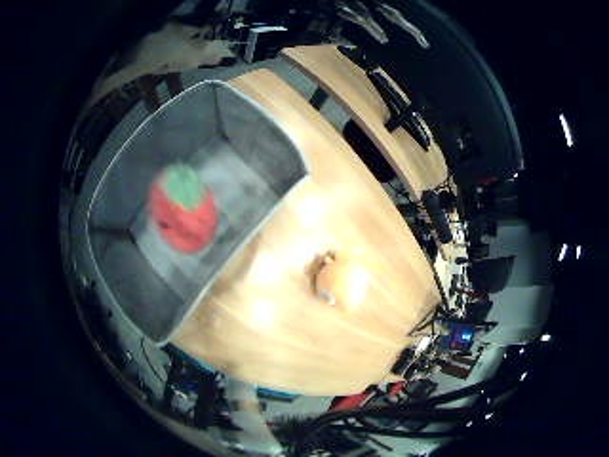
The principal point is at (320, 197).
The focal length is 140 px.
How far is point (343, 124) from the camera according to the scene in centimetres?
138.3

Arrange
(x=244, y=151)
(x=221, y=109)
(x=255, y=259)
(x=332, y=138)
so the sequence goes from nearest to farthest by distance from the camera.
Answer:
1. (x=221, y=109)
2. (x=244, y=151)
3. (x=255, y=259)
4. (x=332, y=138)

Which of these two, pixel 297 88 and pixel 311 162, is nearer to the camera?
pixel 311 162

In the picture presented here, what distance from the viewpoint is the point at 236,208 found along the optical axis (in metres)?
0.276

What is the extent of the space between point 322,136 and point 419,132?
19.18 inches

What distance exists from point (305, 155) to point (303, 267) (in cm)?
28.6

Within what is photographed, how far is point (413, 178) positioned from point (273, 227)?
52.7 cm

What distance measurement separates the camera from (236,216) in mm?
274

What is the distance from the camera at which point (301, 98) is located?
1.272 feet

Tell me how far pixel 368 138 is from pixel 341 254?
0.761 m

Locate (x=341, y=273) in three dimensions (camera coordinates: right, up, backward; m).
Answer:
(0.051, -0.130, -0.281)

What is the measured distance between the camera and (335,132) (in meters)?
0.424

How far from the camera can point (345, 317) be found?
0.357 metres

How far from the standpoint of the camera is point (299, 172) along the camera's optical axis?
0.205 m

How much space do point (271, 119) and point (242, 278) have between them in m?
0.302

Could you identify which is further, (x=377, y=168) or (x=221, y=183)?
(x=377, y=168)

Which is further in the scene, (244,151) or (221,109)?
(244,151)

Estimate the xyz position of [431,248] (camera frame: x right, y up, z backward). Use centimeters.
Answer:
(143.0, -47.7, -145.9)

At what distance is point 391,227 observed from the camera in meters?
0.475

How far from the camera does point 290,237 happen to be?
12.76 inches

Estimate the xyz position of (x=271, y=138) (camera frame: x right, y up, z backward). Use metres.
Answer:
(-0.067, 0.106, -0.191)

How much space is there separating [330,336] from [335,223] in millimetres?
332

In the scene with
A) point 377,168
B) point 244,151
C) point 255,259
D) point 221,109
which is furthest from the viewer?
point 377,168
